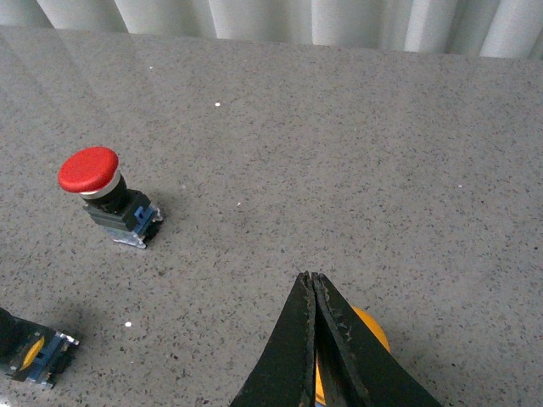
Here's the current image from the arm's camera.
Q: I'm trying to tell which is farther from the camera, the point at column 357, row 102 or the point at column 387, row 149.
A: Looking at the point at column 357, row 102 and the point at column 387, row 149, the one further back is the point at column 357, row 102.
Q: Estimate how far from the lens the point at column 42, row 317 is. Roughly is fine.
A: The point at column 42, row 317 sits 240 millimetres from the camera.
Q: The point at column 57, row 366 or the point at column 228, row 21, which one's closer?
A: Of the point at column 228, row 21 and the point at column 57, row 366, the camera is closer to the point at column 57, row 366.
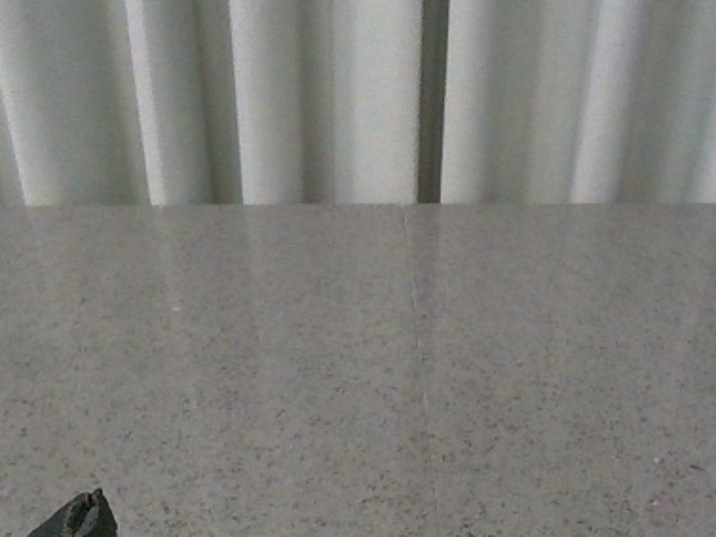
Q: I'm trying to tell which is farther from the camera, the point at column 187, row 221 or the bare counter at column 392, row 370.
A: Looking at the point at column 187, row 221 and the bare counter at column 392, row 370, the one further back is the point at column 187, row 221.
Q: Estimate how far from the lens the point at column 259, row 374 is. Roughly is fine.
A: The point at column 259, row 374 sits 423 millimetres from the camera.
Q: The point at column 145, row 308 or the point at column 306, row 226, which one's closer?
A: Of the point at column 306, row 226 and the point at column 145, row 308, the camera is closer to the point at column 145, row 308.
